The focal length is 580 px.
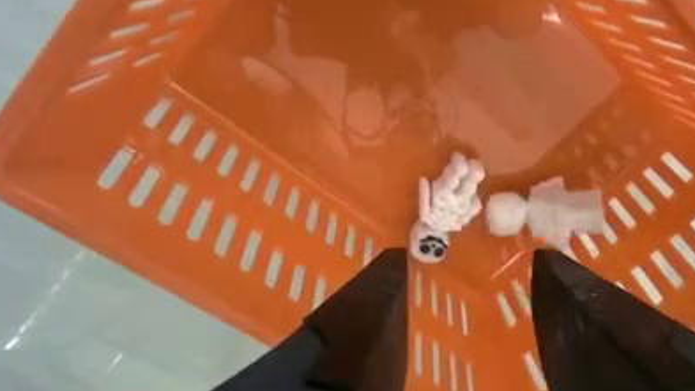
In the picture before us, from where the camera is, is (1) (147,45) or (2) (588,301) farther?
(1) (147,45)

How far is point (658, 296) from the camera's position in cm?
14.9

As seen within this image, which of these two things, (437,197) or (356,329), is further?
(437,197)

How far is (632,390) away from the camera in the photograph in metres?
0.066

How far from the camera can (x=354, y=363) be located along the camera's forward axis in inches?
2.60

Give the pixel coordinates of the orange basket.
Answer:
(115, 151)

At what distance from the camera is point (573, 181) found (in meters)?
0.178

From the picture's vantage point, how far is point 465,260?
0.626 feet

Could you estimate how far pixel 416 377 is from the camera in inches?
6.18

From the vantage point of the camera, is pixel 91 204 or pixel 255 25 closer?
pixel 91 204

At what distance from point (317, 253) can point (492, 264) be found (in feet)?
0.213

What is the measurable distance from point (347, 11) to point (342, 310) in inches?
3.87

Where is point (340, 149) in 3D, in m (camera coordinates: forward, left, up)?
(0.175, 0.001, 0.014)

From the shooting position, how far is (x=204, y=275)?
0.134 m

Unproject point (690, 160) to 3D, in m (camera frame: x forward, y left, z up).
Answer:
(0.159, -0.101, 0.010)

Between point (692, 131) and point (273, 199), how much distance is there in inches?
4.79

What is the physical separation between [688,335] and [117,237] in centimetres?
10.5

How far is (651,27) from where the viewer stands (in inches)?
4.62
